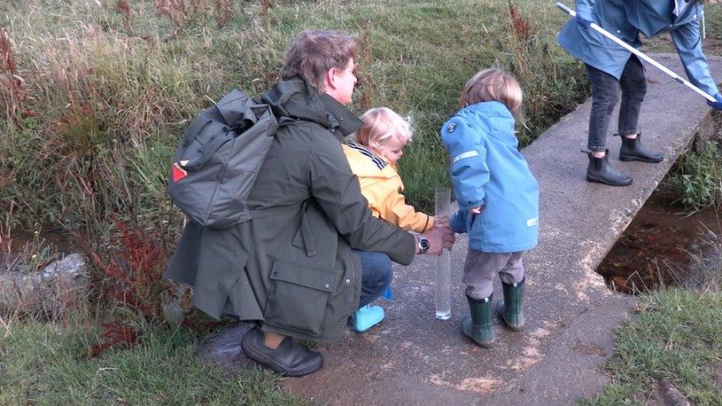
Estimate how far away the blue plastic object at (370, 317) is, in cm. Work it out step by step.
Edge pixels: (352, 326), (383, 308)
Physical span ≈ 16.0 cm
Span in the image = sqrt((383 - 352)^2 + (326 - 308)^2) = 36 px
Focal length ≈ 770 px
Distance from the camera = focal length * physical span / span in the image = 770 * 16.0 / 36 = 342.2 cm
